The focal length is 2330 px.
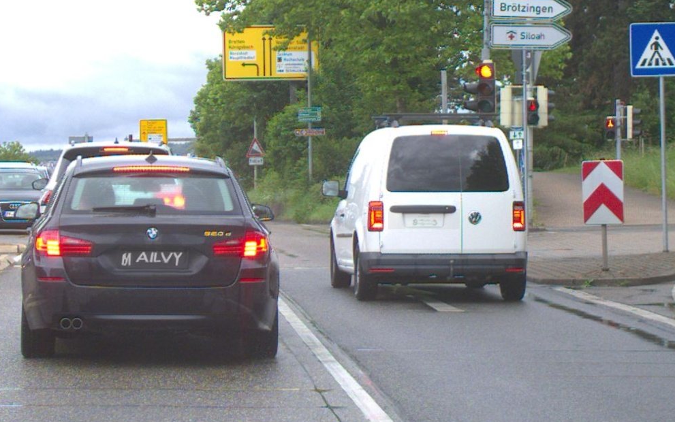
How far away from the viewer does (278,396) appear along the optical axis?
1448cm

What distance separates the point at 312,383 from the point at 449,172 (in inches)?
334

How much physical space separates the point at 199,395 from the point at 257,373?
1734 millimetres

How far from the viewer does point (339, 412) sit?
13632 millimetres

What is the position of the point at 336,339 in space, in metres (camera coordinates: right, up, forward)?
(-0.01, -1.02, 18.76)

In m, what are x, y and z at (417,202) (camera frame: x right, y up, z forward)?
(0.80, 0.08, 23.39)

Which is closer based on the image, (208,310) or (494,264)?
(208,310)

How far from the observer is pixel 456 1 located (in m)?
70.2

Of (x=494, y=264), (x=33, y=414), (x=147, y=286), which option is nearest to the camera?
(x=33, y=414)

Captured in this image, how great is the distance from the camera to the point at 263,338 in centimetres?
1671

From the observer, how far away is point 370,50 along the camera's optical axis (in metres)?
71.5

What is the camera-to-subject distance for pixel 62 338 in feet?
53.4

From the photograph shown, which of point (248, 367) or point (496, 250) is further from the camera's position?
point (496, 250)

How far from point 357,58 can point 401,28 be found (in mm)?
1950

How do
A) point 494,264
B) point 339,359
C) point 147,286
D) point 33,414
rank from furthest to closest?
1. point 494,264
2. point 339,359
3. point 147,286
4. point 33,414

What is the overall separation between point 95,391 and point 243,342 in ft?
7.98

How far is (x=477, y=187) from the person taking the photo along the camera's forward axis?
23352mm

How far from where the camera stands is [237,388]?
14819 mm

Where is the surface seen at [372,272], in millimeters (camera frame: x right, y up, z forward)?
(367, -646, 24685)

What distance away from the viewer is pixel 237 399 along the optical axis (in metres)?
14.2

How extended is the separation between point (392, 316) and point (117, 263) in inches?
242

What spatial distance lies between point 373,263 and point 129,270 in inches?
362
